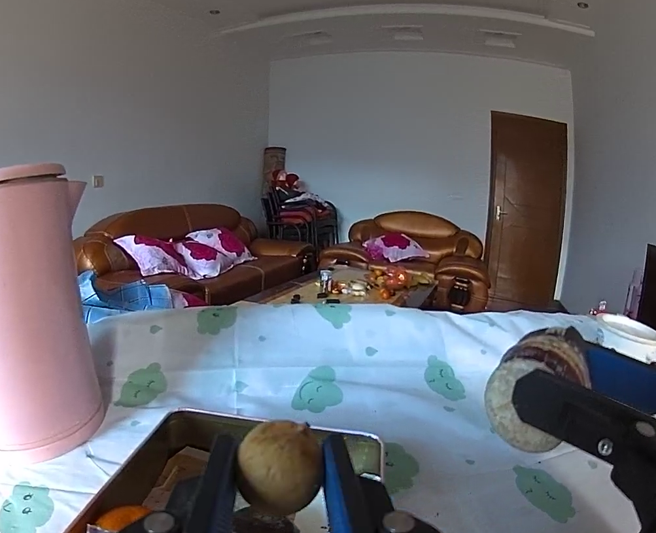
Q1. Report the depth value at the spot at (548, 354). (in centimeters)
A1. The camera depth at the spot at (548, 354) is 12.2 cm.

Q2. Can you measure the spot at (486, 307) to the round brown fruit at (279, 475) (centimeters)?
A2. The segment joining the spot at (486, 307) and the round brown fruit at (279, 475) has a length of 352.8 cm.

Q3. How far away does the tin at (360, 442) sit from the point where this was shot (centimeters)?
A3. The estimated depth of the tin at (360, 442) from the camera is 24.1 cm.

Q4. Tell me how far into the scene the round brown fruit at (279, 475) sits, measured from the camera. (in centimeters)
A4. The distance from the camera to the round brown fruit at (279, 475) comes out to 9.2 cm.

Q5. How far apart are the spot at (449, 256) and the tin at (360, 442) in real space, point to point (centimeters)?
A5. The tin at (360, 442) lies at a distance from the spot at (449, 256) of about 360.0 cm.

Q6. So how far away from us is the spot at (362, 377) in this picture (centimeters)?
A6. In camera coordinates, the spot at (362, 377) has a depth of 40.4 cm.

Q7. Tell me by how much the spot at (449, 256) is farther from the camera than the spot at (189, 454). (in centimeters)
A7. The camera's distance to the spot at (449, 256) is greater than its distance to the spot at (189, 454) by 340.1 cm.

